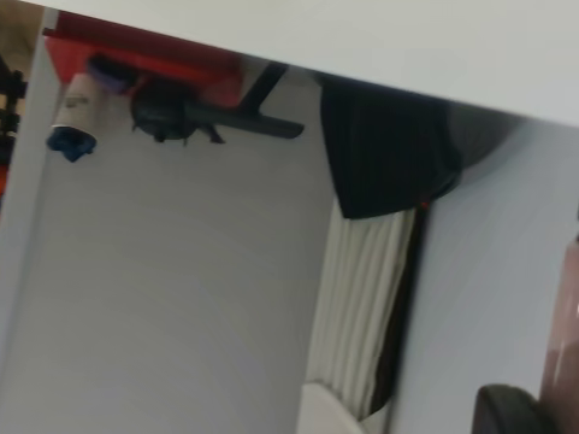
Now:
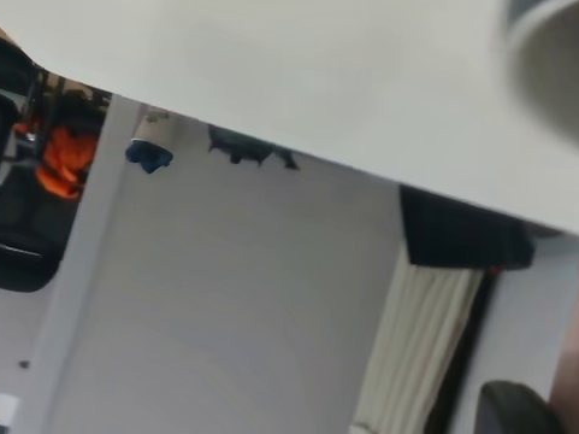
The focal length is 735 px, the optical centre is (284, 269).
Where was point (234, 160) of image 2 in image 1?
[158, 139]
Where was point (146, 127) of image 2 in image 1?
[66, 112]
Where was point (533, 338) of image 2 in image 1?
[470, 256]
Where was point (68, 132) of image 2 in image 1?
out of view
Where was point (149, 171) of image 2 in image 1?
[73, 160]
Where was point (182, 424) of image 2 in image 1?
[133, 411]
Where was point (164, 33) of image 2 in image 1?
out of view
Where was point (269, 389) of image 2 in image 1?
[217, 365]
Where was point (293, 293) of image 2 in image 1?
[231, 267]
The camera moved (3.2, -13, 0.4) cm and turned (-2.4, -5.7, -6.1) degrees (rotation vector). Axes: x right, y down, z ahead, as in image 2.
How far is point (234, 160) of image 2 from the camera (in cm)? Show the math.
Match in image 1: (158, 139)
Lens distortion: small
Without the rotation = (158, 139) rotated by (2.4, 5.7, 6.1) degrees = (247, 100)
Shift in y = 100 - 160 = -60 px
Pixels from centre = 100 - 269 = -169 px
Depth = (focal length * move down - pixels from centre * move ahead) / shift = (735 * (-13) - (-169) * 0.4) / (-60) = (-9555 - (-67.6)) / (-60) = -9487.4 / (-60) = 158.1 cm
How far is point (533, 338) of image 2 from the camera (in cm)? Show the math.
Match in image 1: (470, 256)
Lens distortion: small
Without the rotation = (470, 256) rotated by (2.4, 5.7, 6.1) degrees = (552, 249)
Shift in y = 249 - 338 = -89 px
Pixels from centre = 249 - 269 = -20 px
Depth = (focal length * move down - pixels from centre * move ahead) / shift = (735 * (-13) - (-20) * 0.4) / (-89) = (-9555 - (-8)) / (-89) = -9547 / (-89) = 107.3 cm
